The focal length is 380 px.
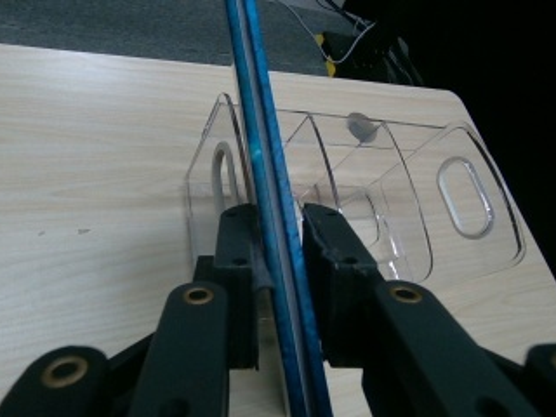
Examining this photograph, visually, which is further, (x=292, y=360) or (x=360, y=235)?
(x=360, y=235)

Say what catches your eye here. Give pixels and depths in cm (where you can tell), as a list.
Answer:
- box [410, 190]
- book [273, 226]: 8.9 cm

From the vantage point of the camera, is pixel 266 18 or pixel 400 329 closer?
pixel 400 329

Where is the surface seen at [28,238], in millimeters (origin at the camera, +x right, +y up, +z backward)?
(-204, -25, -292)

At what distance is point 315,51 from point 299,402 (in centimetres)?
187.5

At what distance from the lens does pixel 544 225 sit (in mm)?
1090

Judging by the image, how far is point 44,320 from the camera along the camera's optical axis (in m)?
0.274

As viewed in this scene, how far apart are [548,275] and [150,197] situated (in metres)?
0.562

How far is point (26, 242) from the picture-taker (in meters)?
0.290

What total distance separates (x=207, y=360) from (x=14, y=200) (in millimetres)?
323

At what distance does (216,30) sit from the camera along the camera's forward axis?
4.915ft

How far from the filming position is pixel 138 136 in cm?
37.4

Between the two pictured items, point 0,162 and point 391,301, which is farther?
point 0,162

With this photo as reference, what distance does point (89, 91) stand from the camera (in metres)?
0.372

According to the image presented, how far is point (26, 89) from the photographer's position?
34.3 cm

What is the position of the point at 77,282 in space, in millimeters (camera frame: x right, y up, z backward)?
(-164, -60, -295)

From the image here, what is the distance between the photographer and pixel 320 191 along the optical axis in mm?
439

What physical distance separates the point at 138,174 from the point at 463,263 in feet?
1.058
